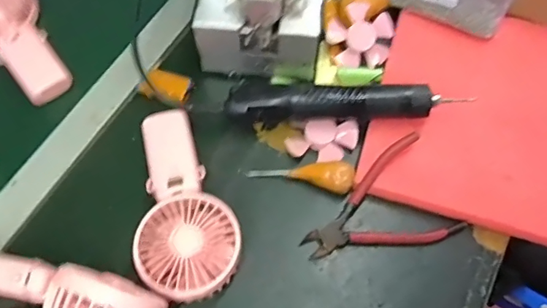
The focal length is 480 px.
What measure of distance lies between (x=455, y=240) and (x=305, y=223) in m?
0.141

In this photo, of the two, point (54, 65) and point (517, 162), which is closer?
point (517, 162)

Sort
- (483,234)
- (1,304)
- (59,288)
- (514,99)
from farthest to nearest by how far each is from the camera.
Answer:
1. (514,99)
2. (483,234)
3. (1,304)
4. (59,288)

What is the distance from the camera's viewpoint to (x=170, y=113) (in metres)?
0.477

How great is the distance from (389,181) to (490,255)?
0.373ft

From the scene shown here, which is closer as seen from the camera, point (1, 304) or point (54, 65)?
point (1, 304)

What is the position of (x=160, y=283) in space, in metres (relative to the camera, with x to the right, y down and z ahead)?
(-0.091, 0.105, 0.389)

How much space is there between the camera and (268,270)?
0.440 metres

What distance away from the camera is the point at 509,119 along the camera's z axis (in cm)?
49.1

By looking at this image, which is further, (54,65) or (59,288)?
(54,65)

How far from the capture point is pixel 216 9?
1.550 feet

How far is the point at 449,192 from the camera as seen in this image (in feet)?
1.524

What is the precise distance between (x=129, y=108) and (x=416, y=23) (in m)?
0.327

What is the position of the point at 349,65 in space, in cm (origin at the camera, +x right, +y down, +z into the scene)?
(8.3, -9.6, 52.6)

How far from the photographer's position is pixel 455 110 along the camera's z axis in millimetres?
495

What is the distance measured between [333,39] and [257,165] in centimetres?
16.7

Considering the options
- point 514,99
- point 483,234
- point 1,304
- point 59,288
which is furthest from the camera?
point 514,99

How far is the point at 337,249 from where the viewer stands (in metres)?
0.442

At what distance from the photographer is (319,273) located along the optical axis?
0.436 metres

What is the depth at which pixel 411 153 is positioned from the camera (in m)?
0.474

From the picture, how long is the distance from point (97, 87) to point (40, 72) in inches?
2.72

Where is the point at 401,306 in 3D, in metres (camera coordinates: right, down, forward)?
(0.113, 0.135, 0.424)

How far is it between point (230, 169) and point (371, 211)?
0.467ft
